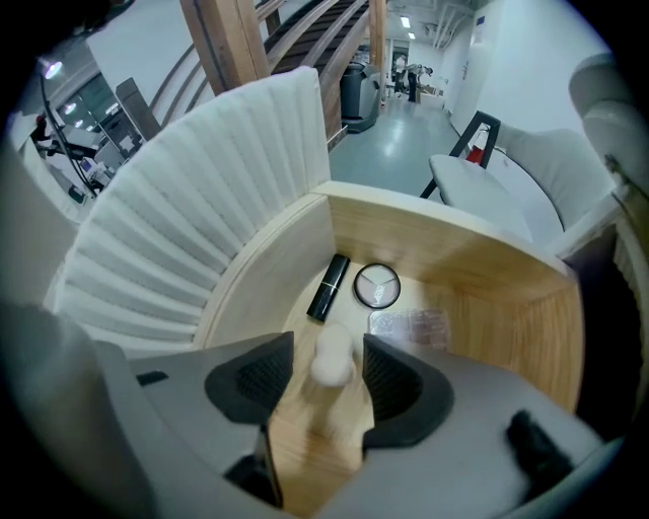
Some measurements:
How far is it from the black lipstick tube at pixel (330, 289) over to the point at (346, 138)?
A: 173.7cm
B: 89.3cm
A: 173.7cm
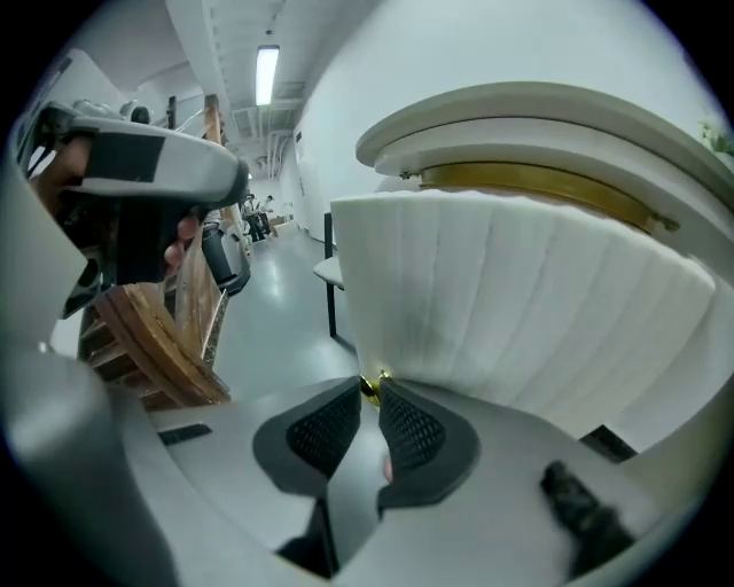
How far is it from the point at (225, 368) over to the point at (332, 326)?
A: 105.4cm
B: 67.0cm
B: 67.0cm
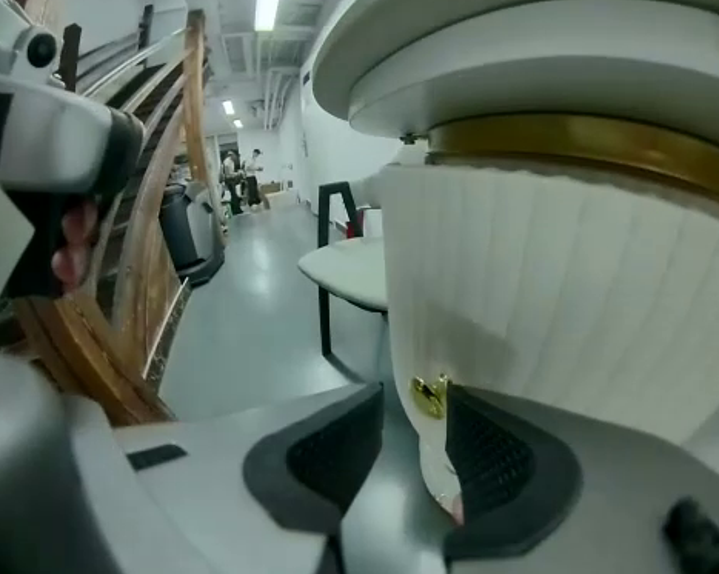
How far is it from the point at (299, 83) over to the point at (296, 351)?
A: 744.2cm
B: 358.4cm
B: 358.4cm
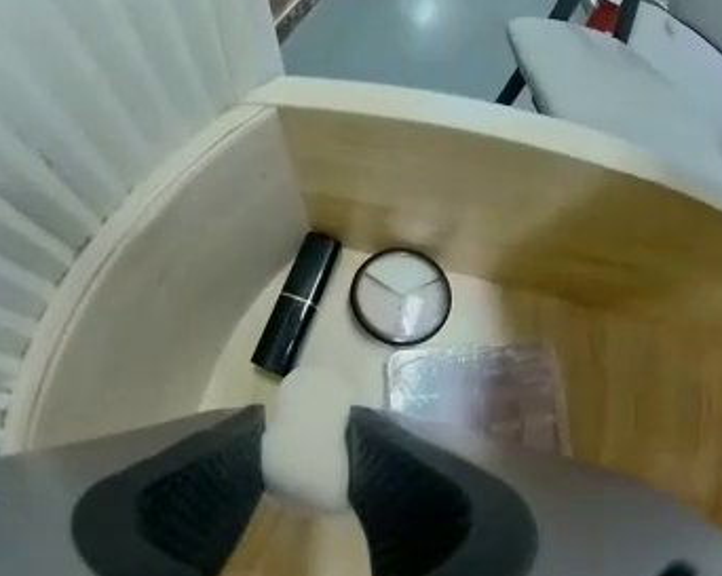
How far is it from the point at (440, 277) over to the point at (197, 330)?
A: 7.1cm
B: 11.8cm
B: 11.8cm
